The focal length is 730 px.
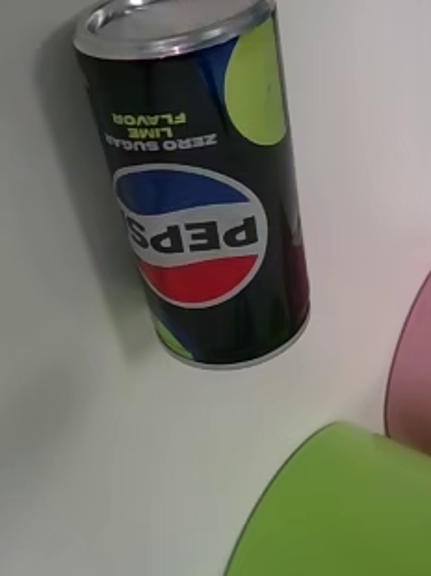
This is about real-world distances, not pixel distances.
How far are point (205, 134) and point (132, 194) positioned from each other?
1.10 inches

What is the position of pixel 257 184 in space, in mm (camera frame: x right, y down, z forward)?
(11, -27, 188)

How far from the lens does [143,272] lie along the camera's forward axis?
0.21 metres

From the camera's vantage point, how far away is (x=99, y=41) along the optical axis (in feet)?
0.57

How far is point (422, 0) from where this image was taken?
0.34 meters

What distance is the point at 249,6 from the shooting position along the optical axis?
17.2 centimetres

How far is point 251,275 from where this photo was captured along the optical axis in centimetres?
20.5

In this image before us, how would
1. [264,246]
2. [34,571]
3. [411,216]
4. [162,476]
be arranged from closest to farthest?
[264,246] < [34,571] < [162,476] < [411,216]

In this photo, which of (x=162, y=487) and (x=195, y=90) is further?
(x=162, y=487)

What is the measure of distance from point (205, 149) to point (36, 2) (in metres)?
0.06

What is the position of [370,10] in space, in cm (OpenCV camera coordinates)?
(6.7, -12.0, 30.8)

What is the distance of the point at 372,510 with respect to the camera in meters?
0.34

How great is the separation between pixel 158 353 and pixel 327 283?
11.8cm

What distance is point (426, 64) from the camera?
0.36m

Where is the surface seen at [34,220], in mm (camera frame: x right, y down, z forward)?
(-50, -19, 201)

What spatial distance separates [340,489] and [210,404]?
0.10 m

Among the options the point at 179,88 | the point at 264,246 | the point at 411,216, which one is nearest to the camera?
the point at 179,88

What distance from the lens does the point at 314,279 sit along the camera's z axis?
34.1 centimetres

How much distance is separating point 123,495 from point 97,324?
0.08 metres

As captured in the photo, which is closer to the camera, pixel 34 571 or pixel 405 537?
pixel 34 571

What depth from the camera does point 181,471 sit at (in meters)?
0.30

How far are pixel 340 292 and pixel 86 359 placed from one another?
168 millimetres

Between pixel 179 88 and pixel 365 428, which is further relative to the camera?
pixel 365 428
